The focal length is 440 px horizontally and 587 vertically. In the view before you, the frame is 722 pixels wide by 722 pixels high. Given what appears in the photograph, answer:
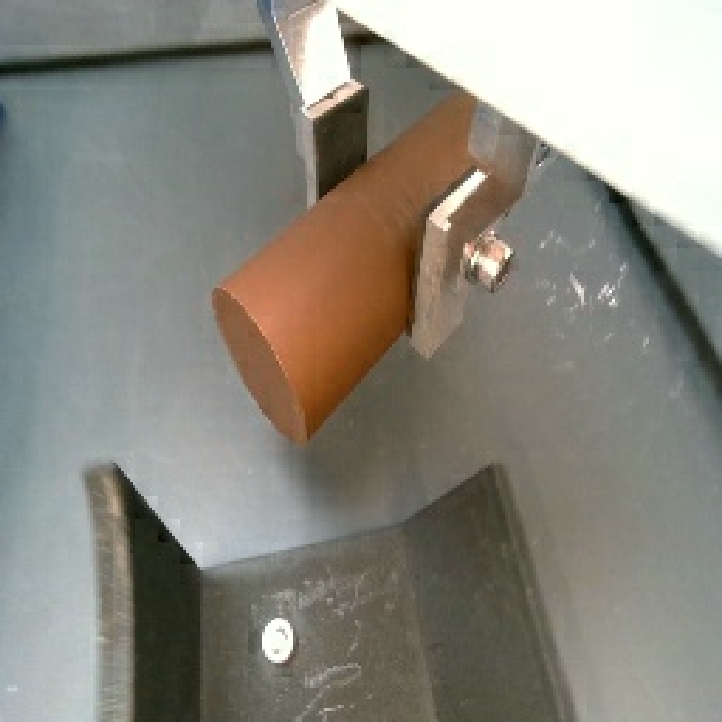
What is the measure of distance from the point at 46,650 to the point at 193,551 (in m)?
0.050

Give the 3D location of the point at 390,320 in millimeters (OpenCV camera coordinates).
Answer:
(12, -10, 134)

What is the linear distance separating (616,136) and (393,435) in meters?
0.128

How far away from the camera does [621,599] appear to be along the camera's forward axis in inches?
6.13

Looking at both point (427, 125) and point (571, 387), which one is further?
point (571, 387)

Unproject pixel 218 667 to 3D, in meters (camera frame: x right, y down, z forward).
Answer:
(-0.042, 0.071, 0.138)

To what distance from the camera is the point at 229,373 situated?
190 mm

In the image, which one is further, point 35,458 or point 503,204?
point 35,458

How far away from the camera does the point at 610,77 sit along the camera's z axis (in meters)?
0.060

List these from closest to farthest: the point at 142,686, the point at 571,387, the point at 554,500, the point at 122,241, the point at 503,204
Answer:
the point at 142,686 < the point at 503,204 < the point at 554,500 < the point at 571,387 < the point at 122,241

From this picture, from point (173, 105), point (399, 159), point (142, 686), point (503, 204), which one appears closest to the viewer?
point (142, 686)

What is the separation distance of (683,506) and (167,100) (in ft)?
1.014

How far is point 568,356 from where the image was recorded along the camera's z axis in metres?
0.198

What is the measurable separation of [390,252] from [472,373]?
0.080m

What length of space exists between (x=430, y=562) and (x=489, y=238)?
0.080 m

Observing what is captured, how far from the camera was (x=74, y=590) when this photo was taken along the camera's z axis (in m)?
0.152

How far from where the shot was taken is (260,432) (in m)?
0.179

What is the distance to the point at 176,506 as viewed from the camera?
166mm

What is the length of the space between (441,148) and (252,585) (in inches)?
4.99

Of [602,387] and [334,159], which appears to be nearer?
[334,159]

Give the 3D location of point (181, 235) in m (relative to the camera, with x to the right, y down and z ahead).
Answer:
(-0.086, -0.049, 0.222)

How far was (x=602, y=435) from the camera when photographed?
18.2 cm

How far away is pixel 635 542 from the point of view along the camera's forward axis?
16.4 cm
